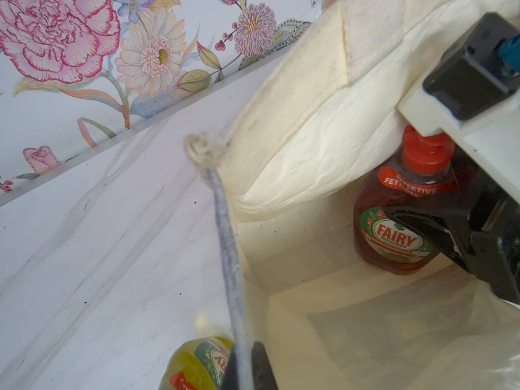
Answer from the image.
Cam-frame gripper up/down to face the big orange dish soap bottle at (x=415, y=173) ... Up.
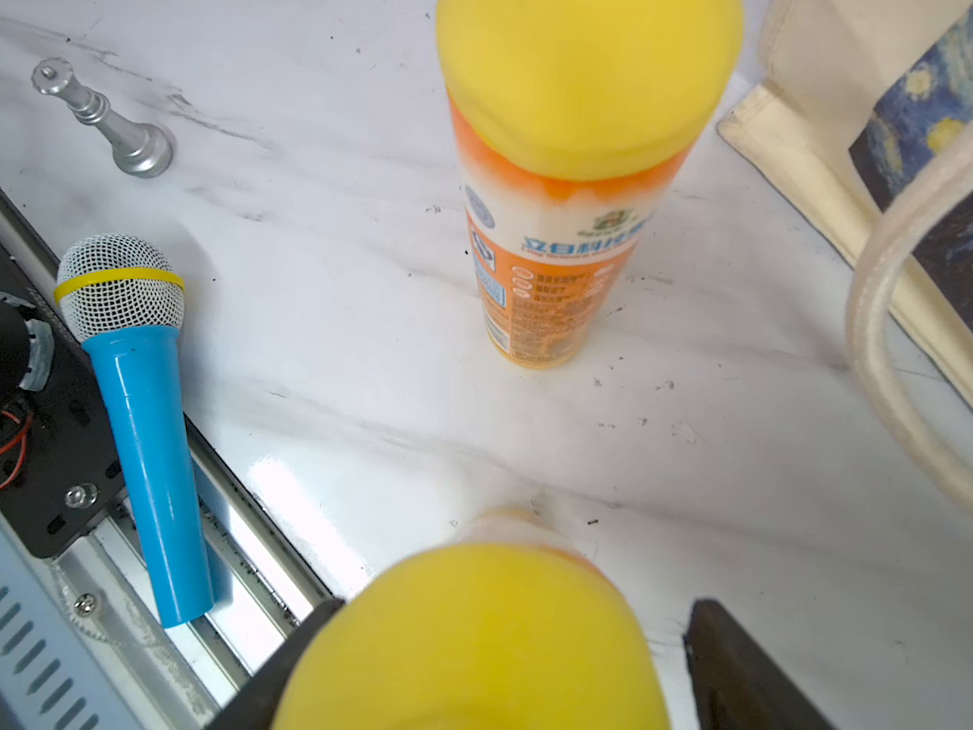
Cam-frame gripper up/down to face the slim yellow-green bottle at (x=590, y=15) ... Up.
